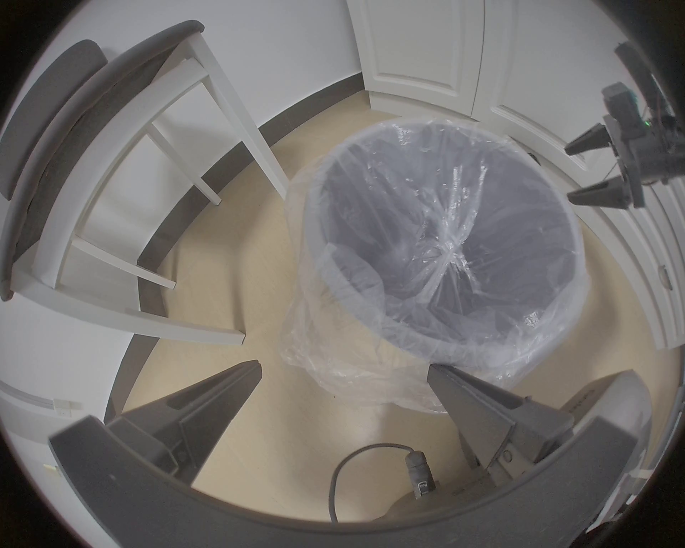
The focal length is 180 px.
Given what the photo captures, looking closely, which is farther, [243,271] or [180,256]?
[180,256]

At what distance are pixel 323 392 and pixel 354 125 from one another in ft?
2.613

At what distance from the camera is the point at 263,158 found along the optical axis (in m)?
0.283

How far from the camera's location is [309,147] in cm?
55.5

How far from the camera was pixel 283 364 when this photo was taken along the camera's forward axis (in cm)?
33.1

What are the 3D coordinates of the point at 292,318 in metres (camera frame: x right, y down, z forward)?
(-0.101, 0.089, 0.355)

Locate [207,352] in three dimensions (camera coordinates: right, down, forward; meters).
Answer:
(-0.334, 0.193, 0.373)

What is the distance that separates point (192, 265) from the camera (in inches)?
19.09

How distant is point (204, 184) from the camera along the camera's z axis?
476 millimetres

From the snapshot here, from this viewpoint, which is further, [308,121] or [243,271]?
[308,121]

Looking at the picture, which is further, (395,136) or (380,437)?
(380,437)

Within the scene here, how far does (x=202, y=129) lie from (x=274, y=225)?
437mm

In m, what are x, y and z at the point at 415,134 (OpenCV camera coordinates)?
(0.074, -0.144, 0.155)

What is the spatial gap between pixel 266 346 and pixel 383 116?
0.825 m

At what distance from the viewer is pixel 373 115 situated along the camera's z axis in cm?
56.6

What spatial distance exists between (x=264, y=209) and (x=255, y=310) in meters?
0.284

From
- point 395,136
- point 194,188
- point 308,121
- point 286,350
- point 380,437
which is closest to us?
point 395,136

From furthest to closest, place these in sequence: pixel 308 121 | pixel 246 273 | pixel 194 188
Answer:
1. pixel 308 121
2. pixel 194 188
3. pixel 246 273

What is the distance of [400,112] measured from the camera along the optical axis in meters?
0.521

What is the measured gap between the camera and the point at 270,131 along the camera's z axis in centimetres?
57.2

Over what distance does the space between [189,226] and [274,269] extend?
473 millimetres

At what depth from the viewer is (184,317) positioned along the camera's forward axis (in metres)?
0.425

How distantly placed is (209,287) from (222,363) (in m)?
0.207
